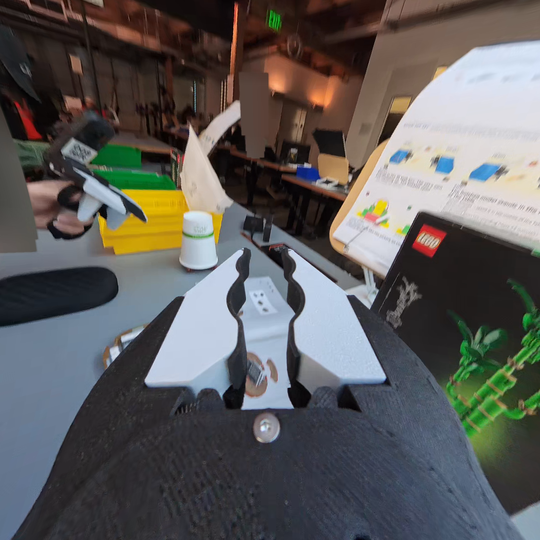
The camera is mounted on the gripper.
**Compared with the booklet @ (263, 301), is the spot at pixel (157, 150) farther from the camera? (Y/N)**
Y

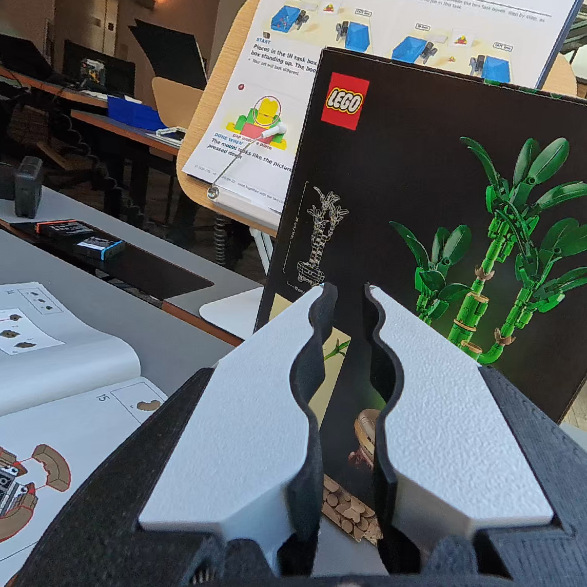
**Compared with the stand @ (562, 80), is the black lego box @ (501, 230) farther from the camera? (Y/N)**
N

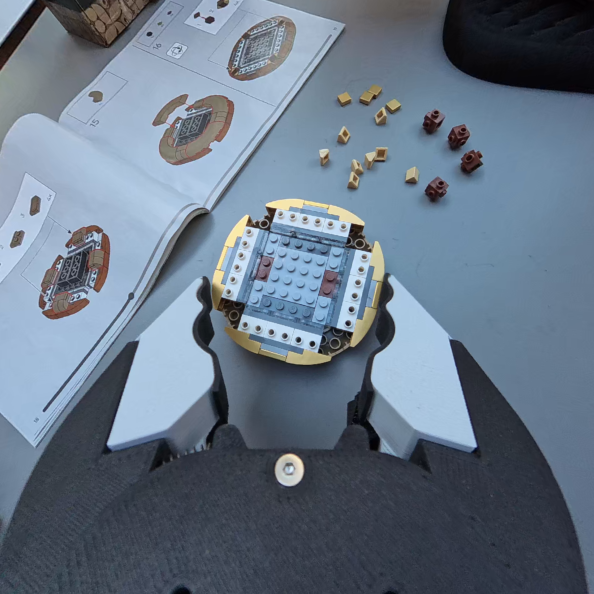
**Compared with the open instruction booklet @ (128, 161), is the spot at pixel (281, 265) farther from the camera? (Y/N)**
N

